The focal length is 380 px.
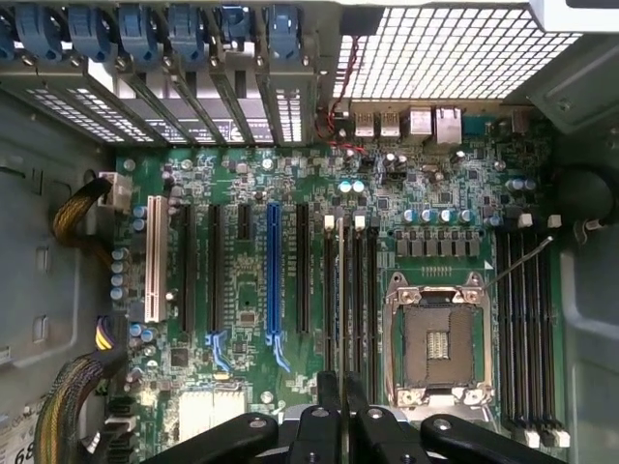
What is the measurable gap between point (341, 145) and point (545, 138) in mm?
156

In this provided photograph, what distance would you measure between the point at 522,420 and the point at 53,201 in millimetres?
337

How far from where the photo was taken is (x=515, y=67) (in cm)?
20.0

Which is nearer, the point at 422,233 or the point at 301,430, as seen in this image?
the point at 301,430

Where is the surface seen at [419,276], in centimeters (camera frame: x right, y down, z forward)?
(7.9, 2.9, 27.3)

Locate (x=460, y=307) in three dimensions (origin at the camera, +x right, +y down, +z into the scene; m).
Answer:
(0.109, 0.051, 0.271)

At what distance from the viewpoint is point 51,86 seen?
17.7 cm

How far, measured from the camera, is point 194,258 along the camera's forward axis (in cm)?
26.9

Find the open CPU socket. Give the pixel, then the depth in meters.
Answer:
[435,338], 0.270 meters

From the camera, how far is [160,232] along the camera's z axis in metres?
0.26

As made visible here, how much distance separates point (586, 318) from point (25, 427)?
347 mm

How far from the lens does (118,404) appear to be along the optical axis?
256 mm

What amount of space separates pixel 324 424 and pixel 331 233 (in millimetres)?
187

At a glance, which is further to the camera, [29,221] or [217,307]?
[217,307]

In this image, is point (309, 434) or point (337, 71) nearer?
point (309, 434)

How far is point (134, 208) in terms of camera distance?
266 millimetres

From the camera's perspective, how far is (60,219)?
204 mm

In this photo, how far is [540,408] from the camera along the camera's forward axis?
0.27 meters
